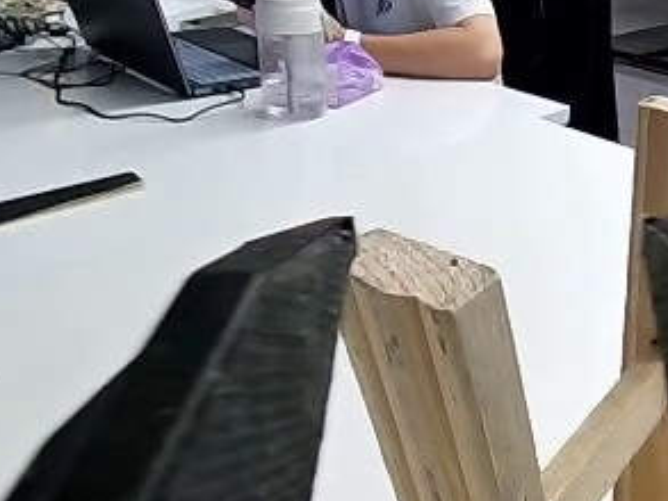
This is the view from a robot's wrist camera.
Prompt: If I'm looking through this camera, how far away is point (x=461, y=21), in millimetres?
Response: 987 mm

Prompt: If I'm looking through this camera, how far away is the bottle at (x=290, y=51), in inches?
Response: 33.0 in

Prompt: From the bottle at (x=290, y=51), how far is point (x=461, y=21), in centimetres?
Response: 29.8 cm

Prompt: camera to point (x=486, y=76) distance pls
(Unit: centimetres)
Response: 102.2 cm

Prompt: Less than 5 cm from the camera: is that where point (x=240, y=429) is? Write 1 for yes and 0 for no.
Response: 0

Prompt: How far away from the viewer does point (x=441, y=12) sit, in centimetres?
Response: 100.0 cm

